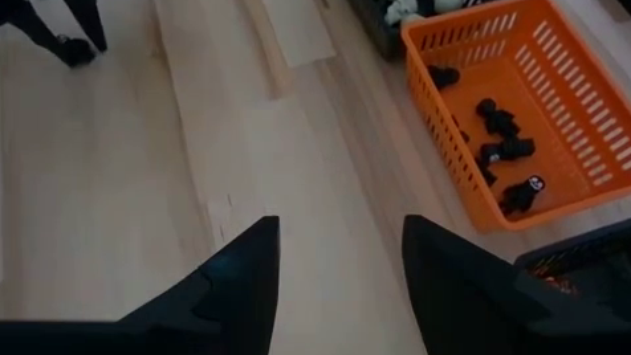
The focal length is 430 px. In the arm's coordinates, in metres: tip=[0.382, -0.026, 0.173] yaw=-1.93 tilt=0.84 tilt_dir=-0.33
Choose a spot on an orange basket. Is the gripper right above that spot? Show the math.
Orange basket: pixel (613, 105)
Going straight down, the gripper lands at: (324, 324)
Offset right in the image ~ 0.186 m
Offset up in the image ~ 0.124 m
Image right, in the arm's axes = (cos(yaw), sin(yaw)) = (cos(-1.93), sin(-1.93)) = (-0.352, -0.936)
Image up, in the arm's axes = (-sin(yaw), cos(yaw)) = (0.936, -0.352)
Move = offset right * image right + offset up * image up = 0.186 * (-0.352, -0.936) + 0.124 * (0.936, -0.352) = (0.051, -0.218) m
New position = tip + move = (0.382, -0.026) + (0.051, -0.218) = (0.433, -0.244) m
Distance to move = sqrt(0.051**2 + (-0.218)**2) = 0.224 m
Lined up (within 0.02 m)? 0.224 >= 0.02, so no
